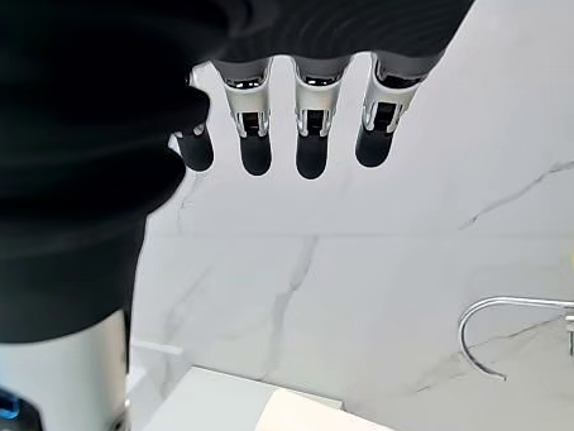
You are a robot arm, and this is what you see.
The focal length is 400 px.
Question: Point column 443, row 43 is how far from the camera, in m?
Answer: About 0.094 m

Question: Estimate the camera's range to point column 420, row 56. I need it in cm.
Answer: About 10.0 cm

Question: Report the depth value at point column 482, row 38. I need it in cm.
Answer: About 71.7 cm

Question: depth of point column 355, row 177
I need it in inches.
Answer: About 36.1 in

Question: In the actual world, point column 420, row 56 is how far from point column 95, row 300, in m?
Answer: About 0.090 m

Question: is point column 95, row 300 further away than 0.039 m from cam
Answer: Yes

